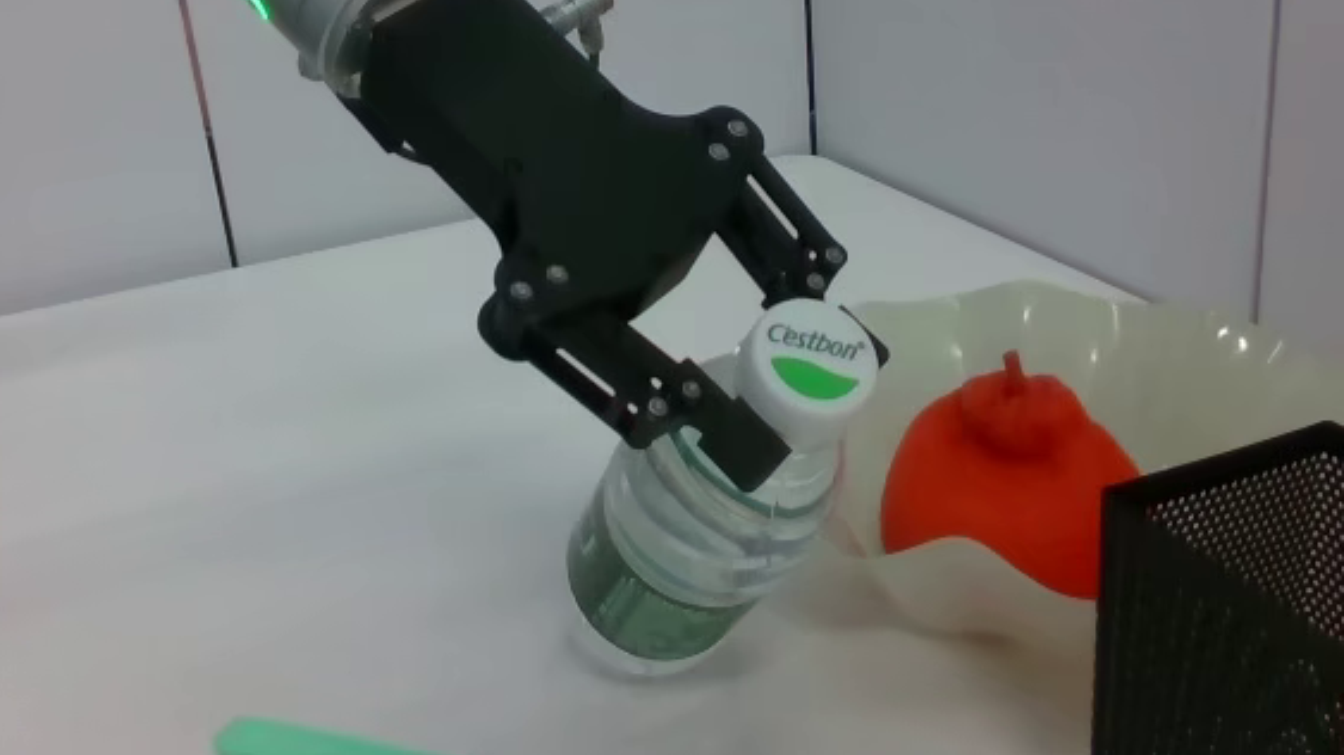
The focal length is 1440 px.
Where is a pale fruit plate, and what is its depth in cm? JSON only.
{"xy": [1182, 383], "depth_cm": 56.9}
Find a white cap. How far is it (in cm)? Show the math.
Pixel: (805, 373)
Opposite edges: (760, 321), (851, 413)
Span in pixels = sqrt((851 - 760)^2 + (413 - 321)^2) = 129 px
True span ≈ 3.3 cm
Depth = focal length * true span / span in pixels = 1440 * 3.3 / 129 = 36.8 cm
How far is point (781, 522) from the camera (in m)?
0.390
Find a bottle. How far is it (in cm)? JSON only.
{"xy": [679, 550], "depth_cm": 39.7}
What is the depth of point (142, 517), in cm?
59.9
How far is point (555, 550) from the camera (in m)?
0.547
